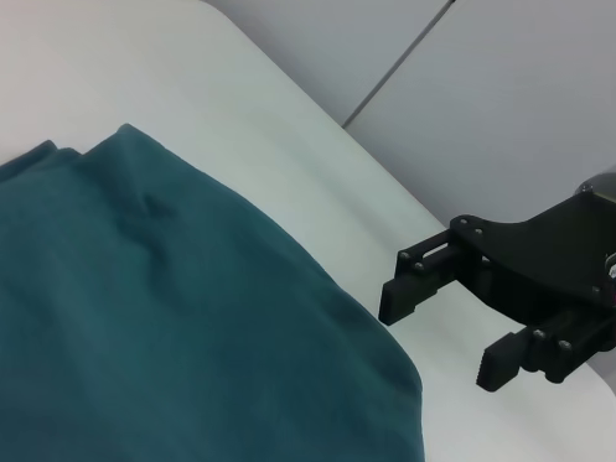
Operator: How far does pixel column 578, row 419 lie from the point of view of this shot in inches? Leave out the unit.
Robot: 24.5
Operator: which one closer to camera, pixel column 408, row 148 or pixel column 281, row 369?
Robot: pixel column 281, row 369
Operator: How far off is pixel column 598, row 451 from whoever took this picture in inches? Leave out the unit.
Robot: 23.6
